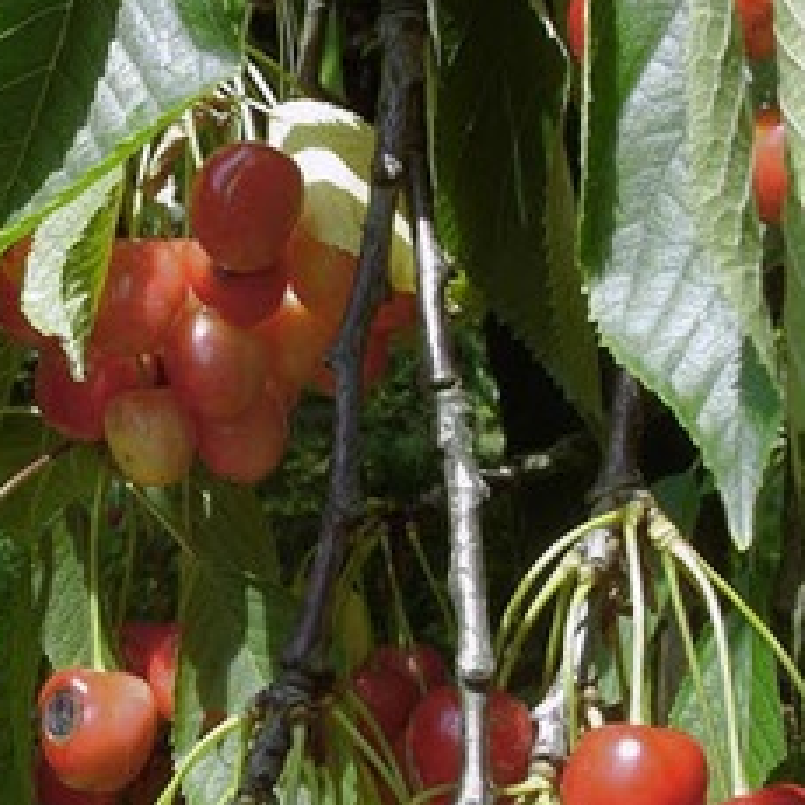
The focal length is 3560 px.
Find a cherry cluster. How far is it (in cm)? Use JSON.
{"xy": [204, 330], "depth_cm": 53.3}
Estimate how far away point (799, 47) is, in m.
0.482
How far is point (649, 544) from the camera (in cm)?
52.9
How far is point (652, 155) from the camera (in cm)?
46.0
